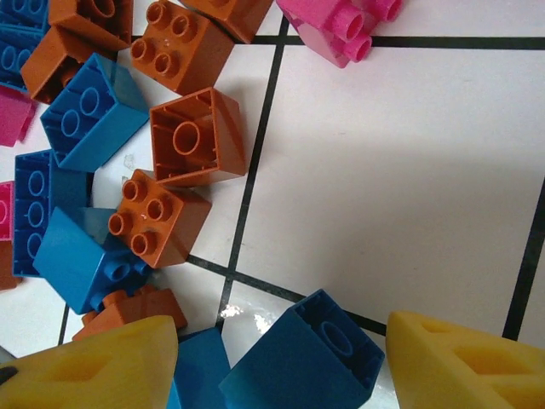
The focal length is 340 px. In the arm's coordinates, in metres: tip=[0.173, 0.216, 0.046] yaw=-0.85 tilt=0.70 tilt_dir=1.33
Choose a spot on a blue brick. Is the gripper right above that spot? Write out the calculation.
Blue brick: at (99, 111)
Spot straight below the gripper: (321, 307)
Offset right in the picture ≈ -0.096 m
Offset up in the picture ≈ 0.086 m
Picture right, in the arm's axes = (cos(yaw), sin(yaw)) = (cos(-0.85), sin(-0.85)) = (0.660, -0.751)
Picture up, in the arm's axes = (-sin(yaw), cos(yaw)) = (0.751, 0.660)
Move = offset right × picture right + offset up × picture up = -0.096 × (0.660, -0.751) + 0.086 × (0.751, 0.660) = (0.001, 0.129) m
Target = tip + move = (0.173, 0.216) + (0.001, 0.129) = (0.174, 0.345) m
Length of the move = √(0.001² + 0.129²) = 0.129 m
Lined up (within 0.02 m)? 0.129 ≥ 0.02, so no
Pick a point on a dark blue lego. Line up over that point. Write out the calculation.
Dark blue lego: at (203, 364)
Spot straight below the gripper: (321, 307)
Offset right in the picture ≈ -0.045 m
Offset up in the picture ≈ -0.023 m
Picture right, in the arm's axes = (cos(yaw), sin(yaw)) = (cos(-0.85), sin(-0.85)) = (0.660, -0.751)
Picture up, in the arm's axes = (-sin(yaw), cos(yaw)) = (0.751, 0.660)
Move = offset right × picture right + offset up × picture up = -0.045 × (0.660, -0.751) + (-0.023) × (0.751, 0.660) = (-0.047, 0.019) m
Target = tip + move = (0.173, 0.216) + (-0.047, 0.019) = (0.126, 0.235) m
Length of the move = √((-0.047)² + 0.019²) = 0.051 m
Lined up before the move (within 0.02 m)? 0.051 ≥ 0.02, so no
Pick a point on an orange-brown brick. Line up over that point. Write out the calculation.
Orange-brown brick: at (182, 50)
Spot straight below the gripper: (321, 307)
Offset right in the picture ≈ -0.048 m
Offset up in the picture ≈ 0.102 m
Picture right, in the arm's axes = (cos(yaw), sin(yaw)) = (cos(-0.85), sin(-0.85)) = (0.660, -0.751)
Picture up, in the arm's axes = (-sin(yaw), cos(yaw)) = (0.751, 0.660)
Move = offset right × picture right + offset up × picture up = -0.048 × (0.660, -0.751) + 0.102 × (0.751, 0.660) = (0.045, 0.103) m
Target = tip + move = (0.173, 0.216) + (0.045, 0.103) = (0.218, 0.319) m
Length of the move = √(0.045² + 0.103²) = 0.112 m
Lined up before the move (within 0.02 m)? 0.112 ≥ 0.02, so no
